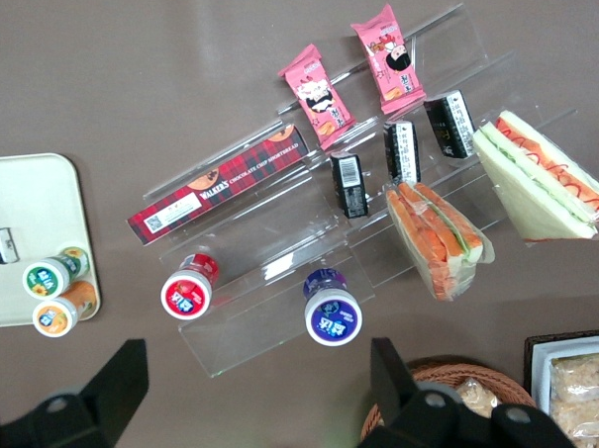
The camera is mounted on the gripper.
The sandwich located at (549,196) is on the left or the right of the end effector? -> Right.
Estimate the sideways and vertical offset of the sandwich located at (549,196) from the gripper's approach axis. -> Right by 10.0 in / up by 1.6 in.
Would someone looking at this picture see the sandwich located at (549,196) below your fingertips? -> No.
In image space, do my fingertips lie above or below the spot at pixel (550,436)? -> Above.
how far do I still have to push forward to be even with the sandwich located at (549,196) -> 8.0 in.
